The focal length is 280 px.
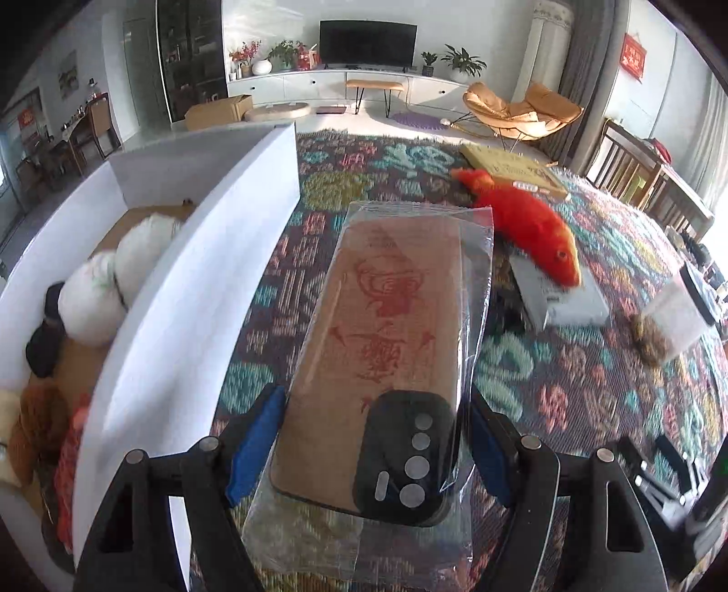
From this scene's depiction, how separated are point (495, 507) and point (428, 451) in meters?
0.121

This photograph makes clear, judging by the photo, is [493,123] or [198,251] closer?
[198,251]

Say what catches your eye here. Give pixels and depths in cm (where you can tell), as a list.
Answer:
- grey wipes packet [564, 296]: 22.1 cm
- red fish plush [533, 232]: 24.0 cm
- clear plastic bag [391, 319]
- white box [182, 296]: 12.0 cm

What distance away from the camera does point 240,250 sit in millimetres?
184

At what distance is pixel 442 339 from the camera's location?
111 millimetres

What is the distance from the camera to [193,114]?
1715mm

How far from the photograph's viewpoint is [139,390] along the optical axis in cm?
8.8

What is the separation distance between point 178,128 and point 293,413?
3273 millimetres

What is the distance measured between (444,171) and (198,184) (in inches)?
13.58

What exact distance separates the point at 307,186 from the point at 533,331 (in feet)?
1.005

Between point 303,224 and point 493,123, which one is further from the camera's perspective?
point 493,123

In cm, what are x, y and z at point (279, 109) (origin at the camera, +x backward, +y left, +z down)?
(-187.4, 76.8, -176.5)

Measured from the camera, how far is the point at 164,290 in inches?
4.09

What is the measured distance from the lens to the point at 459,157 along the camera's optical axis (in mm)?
421

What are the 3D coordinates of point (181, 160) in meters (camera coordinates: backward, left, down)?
(-0.235, 0.215, -0.176)

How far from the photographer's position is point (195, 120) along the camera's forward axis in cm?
176.8

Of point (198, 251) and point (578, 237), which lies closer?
point (198, 251)

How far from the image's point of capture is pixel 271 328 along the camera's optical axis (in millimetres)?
209
